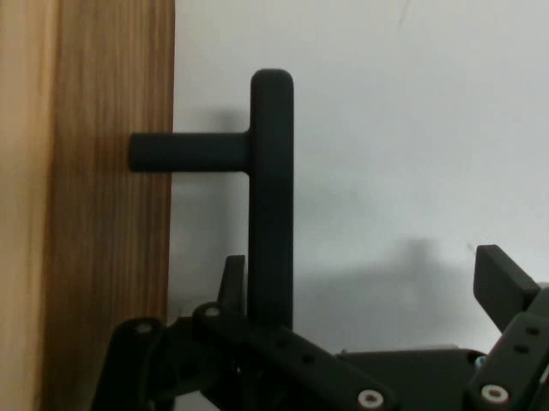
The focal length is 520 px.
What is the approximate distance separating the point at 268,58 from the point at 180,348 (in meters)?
0.155

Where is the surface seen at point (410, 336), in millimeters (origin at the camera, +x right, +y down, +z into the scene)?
(58, 57, 223)

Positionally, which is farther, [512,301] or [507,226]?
[507,226]

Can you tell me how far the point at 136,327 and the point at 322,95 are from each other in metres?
0.149

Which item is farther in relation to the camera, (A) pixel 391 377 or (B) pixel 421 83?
(B) pixel 421 83

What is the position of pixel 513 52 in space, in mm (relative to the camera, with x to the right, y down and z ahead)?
(105, -68, 232)

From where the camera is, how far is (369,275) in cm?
22.8

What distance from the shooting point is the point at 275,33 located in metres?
0.244

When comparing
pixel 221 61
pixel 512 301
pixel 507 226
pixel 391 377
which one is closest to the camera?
pixel 391 377

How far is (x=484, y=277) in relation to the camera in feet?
0.581

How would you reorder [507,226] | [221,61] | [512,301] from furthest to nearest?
[221,61] > [507,226] > [512,301]

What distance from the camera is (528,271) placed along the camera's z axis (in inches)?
8.71

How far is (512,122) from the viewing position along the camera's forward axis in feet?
0.749

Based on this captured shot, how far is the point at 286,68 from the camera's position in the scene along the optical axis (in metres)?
0.242

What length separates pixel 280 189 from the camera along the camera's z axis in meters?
0.162

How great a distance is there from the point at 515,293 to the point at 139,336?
0.346 ft

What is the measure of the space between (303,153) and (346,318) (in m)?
0.076

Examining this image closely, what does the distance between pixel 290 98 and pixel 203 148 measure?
3.3 cm

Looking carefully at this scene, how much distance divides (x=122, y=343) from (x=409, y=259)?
5.62 inches

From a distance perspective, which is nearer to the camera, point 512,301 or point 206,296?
point 512,301

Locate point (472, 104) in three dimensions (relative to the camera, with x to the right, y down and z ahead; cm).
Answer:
(8.7, -4.4, 23.1)

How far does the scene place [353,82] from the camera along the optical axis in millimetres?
238

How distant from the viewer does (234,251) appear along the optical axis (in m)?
0.235
